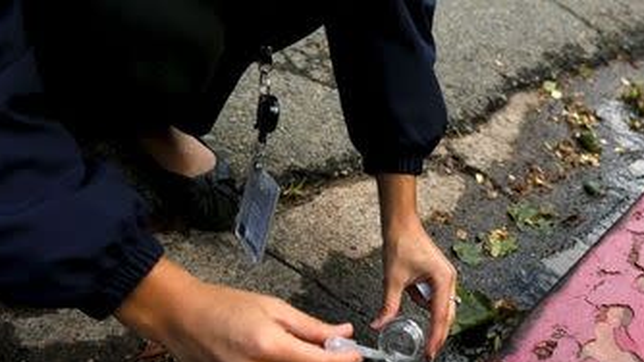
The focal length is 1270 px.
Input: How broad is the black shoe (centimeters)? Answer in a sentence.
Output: That'd be about 8.7 cm.
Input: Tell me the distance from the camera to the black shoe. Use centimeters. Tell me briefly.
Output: Around 127.1 cm.
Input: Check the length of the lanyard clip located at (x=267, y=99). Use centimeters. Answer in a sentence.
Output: That's around 8.9 cm.
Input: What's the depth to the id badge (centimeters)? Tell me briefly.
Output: Somewhere near 116.2 cm.
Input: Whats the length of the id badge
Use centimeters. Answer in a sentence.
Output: I'd say 9.0 cm.
